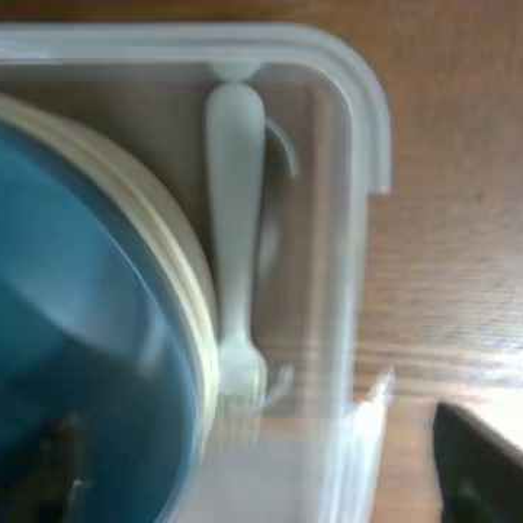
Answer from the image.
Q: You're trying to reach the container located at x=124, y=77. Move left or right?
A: left
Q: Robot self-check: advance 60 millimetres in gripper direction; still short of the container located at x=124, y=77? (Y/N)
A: Y
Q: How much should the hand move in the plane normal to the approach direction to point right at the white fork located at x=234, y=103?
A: left: 4 millimetres and up: 50 millimetres
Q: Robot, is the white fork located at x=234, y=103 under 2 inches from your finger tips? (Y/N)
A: N
